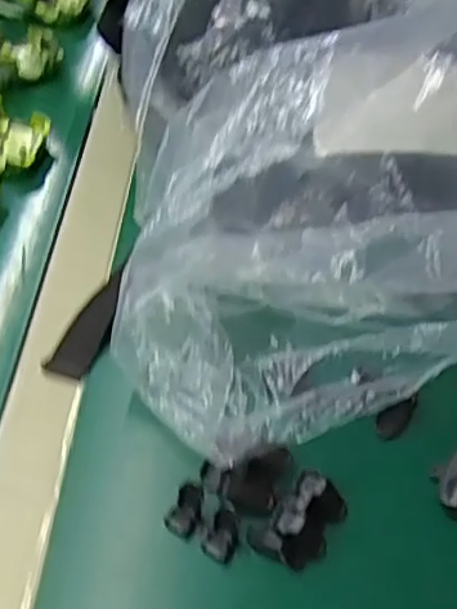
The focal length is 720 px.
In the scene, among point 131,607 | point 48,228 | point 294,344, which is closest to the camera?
point 131,607

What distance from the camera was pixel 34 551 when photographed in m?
0.344

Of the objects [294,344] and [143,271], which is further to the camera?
[294,344]

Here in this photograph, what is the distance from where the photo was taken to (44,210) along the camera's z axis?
1.687ft

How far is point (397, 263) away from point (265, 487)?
0.143m

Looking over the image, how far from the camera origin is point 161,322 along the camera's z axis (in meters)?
0.387

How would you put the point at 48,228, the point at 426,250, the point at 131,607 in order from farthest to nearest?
1. the point at 48,228
2. the point at 426,250
3. the point at 131,607

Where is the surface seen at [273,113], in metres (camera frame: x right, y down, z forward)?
(0.022, -0.094, 0.365)

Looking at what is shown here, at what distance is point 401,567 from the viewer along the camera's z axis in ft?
1.125

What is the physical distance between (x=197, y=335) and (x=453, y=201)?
0.176 m

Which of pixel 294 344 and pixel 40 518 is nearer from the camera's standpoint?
pixel 40 518

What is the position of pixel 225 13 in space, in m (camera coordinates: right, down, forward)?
(-0.002, -0.183, 0.473)

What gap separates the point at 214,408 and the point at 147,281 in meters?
0.076

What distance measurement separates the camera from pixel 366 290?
0.412 meters

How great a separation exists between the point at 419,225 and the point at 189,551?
8.23 inches

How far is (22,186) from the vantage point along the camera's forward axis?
0.545 meters

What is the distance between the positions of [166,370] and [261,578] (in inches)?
4.70

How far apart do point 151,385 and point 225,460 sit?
0.211 ft

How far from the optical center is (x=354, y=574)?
0.341 meters

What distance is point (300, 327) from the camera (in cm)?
41.8

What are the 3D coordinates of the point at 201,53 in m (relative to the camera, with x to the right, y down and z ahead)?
(-0.016, -0.151, 0.449)

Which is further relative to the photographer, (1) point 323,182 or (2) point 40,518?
(1) point 323,182

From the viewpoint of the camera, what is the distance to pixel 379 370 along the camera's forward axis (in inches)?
15.46
